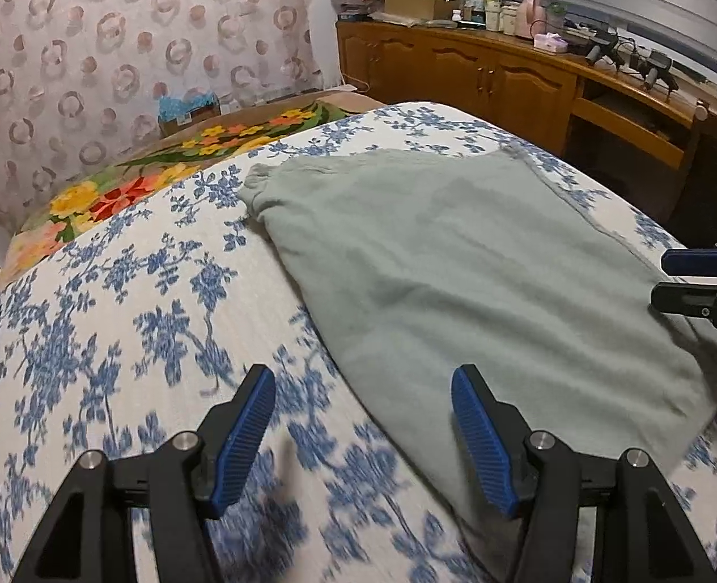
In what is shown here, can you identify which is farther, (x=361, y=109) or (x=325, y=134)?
(x=361, y=109)

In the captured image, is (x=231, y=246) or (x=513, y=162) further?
(x=513, y=162)

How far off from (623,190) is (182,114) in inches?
82.06

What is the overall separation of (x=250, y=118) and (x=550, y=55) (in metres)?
1.106

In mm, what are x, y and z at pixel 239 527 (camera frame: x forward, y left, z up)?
(112, 49, -96)

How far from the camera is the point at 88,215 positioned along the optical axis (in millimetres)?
807

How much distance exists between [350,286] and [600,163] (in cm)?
148.0

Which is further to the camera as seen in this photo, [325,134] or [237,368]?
[325,134]

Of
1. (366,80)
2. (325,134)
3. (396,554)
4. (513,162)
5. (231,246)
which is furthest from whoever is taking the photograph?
(366,80)

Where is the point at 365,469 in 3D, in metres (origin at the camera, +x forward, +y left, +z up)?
(0.129, -0.003, -0.073)

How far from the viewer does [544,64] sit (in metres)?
0.896

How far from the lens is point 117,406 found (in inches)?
5.77

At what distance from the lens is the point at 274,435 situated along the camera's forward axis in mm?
139

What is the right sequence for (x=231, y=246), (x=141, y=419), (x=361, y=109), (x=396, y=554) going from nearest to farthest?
(x=396, y=554)
(x=141, y=419)
(x=231, y=246)
(x=361, y=109)

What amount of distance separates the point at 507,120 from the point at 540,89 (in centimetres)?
21.7

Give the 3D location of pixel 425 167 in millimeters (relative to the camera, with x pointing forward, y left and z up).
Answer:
(237, -48, 89)

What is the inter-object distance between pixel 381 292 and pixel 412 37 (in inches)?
65.86

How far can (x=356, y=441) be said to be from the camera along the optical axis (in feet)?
0.448

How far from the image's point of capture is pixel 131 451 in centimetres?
13.1

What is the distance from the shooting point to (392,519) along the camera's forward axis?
0.374 feet

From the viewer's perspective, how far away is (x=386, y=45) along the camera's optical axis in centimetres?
147.6

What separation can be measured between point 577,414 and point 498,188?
0.168 metres

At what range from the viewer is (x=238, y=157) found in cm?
30.4
